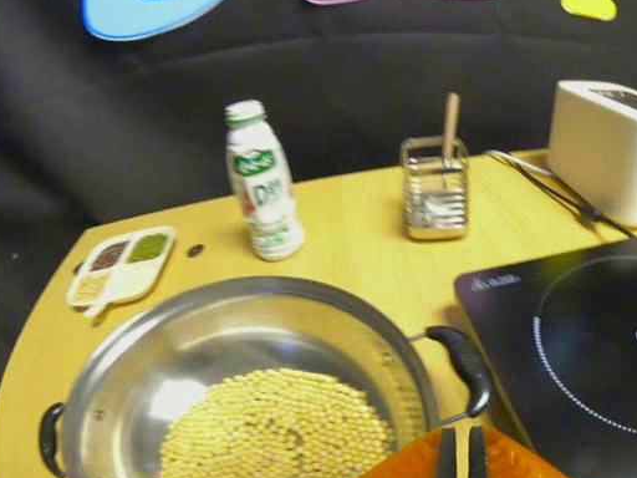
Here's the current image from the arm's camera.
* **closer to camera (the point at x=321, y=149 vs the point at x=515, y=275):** point at x=515, y=275
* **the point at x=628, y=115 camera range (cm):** 31.2
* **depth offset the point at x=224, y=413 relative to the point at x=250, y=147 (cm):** -11.8
